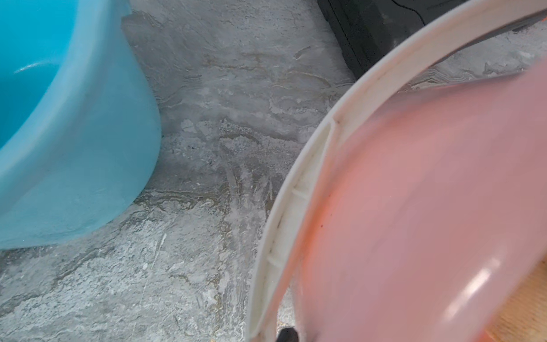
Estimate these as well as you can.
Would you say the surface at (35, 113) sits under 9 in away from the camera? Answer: yes
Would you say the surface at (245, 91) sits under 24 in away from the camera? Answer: yes
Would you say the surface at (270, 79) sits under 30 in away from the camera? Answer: yes
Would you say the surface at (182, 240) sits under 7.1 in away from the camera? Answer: no
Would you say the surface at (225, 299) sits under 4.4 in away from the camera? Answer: no
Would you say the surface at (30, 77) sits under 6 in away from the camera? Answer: no
